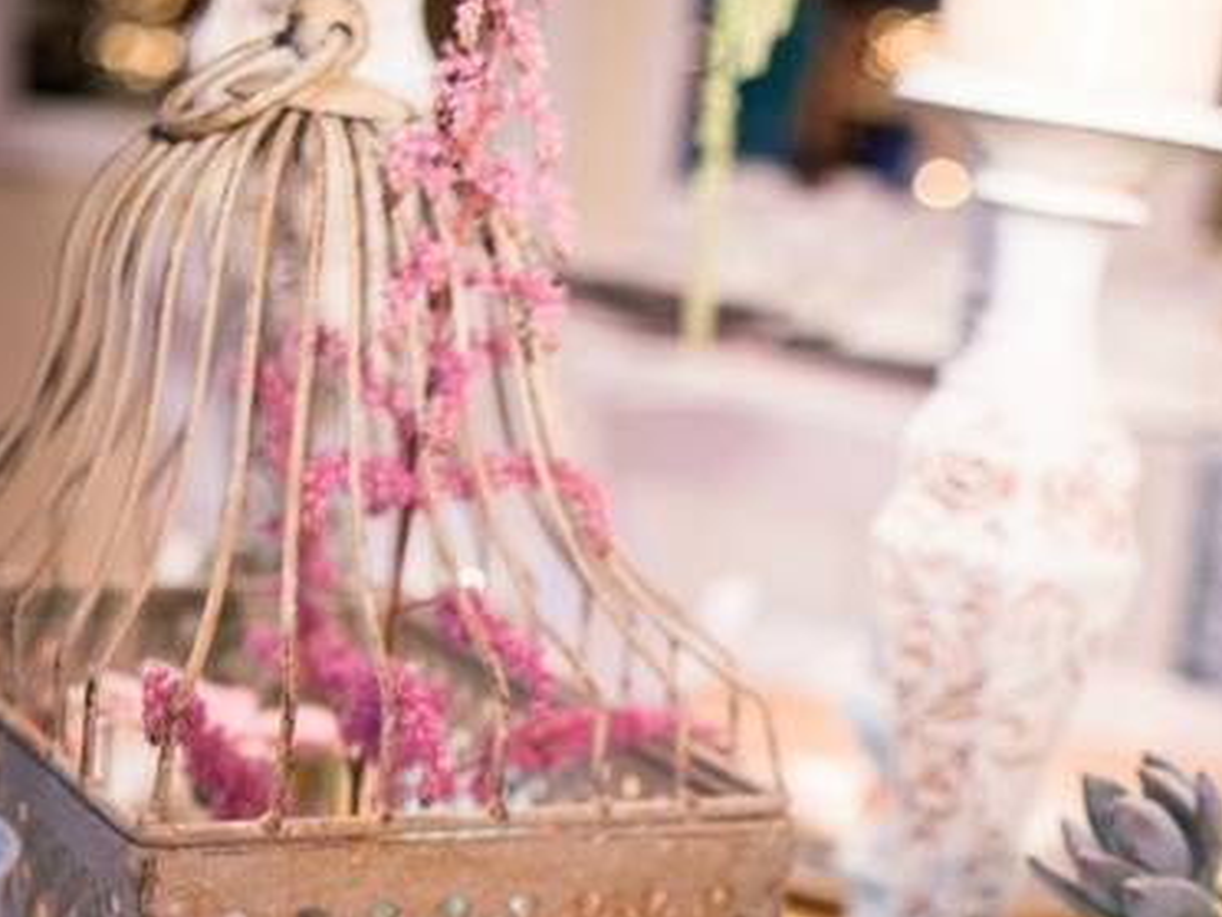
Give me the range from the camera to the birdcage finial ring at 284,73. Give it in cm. 77.0 centimeters
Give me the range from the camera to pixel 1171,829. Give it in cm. 76.1 centimeters
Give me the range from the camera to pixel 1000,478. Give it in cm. 85.8 centimeters
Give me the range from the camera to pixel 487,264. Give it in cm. 75.8 centimeters
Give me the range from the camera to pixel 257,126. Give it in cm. 77.1 centimeters
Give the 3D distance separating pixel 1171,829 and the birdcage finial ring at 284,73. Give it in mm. 275 millimeters
